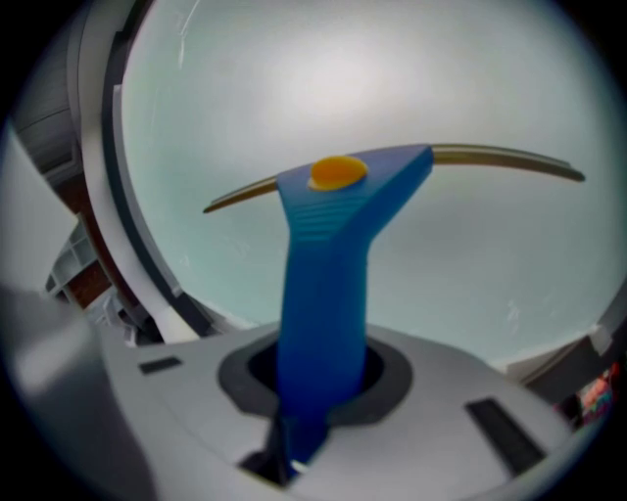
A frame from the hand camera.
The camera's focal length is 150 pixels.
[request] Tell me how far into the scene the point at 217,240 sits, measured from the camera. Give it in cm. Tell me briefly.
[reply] Somewhere near 20.1 cm.
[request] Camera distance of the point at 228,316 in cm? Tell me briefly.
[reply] It's 41.2 cm away.
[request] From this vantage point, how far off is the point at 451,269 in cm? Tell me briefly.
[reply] 9.3 cm from the camera.
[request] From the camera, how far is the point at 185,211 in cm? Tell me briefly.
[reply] I'd estimate 20.8 cm.
